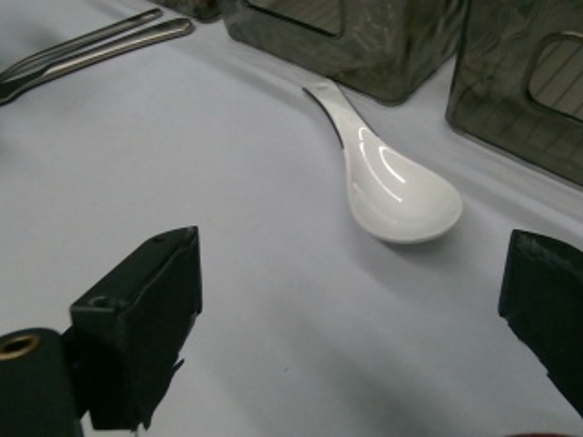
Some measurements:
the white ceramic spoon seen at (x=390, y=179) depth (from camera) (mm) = 174
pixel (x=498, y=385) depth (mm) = 129
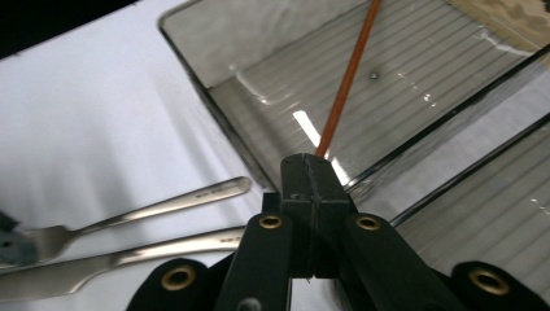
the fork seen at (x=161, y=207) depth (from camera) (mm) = 200
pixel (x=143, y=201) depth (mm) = 206
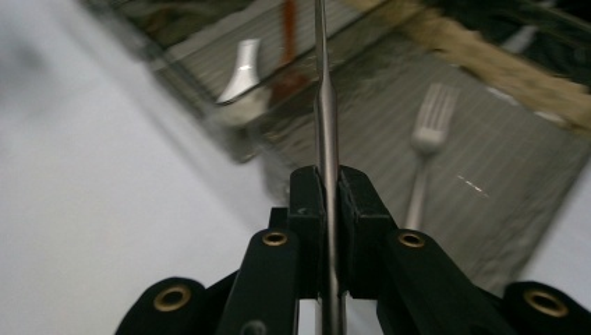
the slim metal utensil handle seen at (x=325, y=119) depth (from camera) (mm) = 130
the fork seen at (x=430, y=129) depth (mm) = 274
